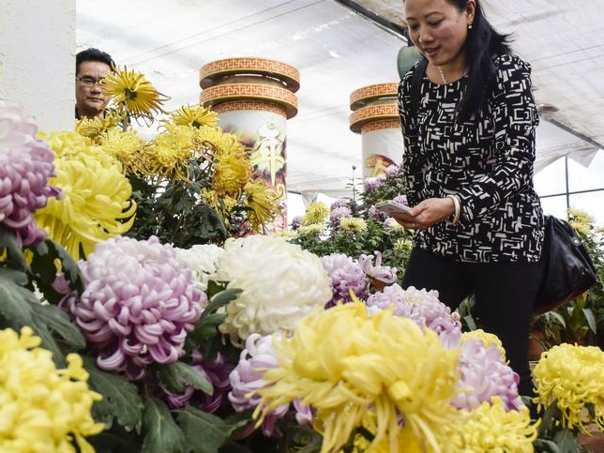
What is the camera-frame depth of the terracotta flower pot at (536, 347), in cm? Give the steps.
Edges: (534, 331), (534, 361)
Real size parallel to the image plane: about 15.2 cm
Size in the image = 361 - 331 = 30 px
Focal length: about 690 px
Depth = focal length * real size / size in the image = 690 * 15.2 / 30 = 349.6 cm
